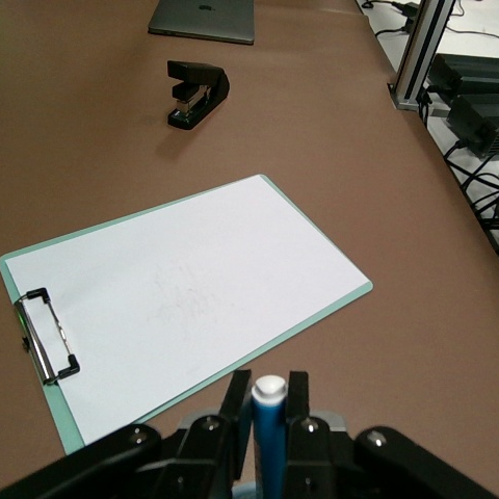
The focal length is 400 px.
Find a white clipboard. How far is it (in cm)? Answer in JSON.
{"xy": [183, 296], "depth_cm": 38.8}
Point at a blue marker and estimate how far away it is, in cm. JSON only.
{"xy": [267, 426], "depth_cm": 15.4}
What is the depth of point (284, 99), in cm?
69.8
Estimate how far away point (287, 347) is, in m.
0.371
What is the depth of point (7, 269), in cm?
37.9
